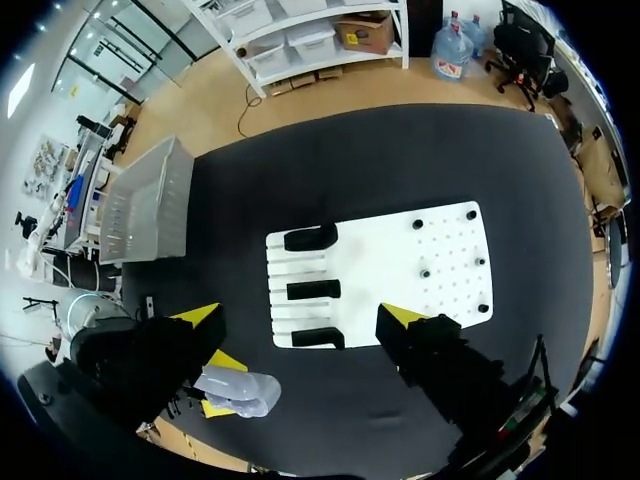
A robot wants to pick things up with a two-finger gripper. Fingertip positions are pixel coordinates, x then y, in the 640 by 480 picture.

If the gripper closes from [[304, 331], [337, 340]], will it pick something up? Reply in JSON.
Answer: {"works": false, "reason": "too_narrow"}

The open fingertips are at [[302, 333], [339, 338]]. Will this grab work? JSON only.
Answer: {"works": false, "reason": "too_narrow"}

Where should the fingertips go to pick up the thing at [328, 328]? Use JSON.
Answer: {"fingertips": [[319, 319], [322, 351]]}

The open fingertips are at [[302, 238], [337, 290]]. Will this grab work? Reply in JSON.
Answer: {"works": false, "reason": "finger_hits_object"}

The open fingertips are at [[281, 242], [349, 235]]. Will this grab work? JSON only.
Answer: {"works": true}

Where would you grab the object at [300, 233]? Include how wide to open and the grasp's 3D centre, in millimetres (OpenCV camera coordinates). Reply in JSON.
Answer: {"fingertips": [[313, 222], [315, 260]], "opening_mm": 47, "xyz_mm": [8, 9, 259]}

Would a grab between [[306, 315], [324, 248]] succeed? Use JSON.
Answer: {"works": false, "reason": "blocked"}

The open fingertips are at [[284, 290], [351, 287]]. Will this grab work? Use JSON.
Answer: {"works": true}

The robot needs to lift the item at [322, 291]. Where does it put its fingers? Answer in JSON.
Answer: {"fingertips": [[315, 272], [318, 306]]}

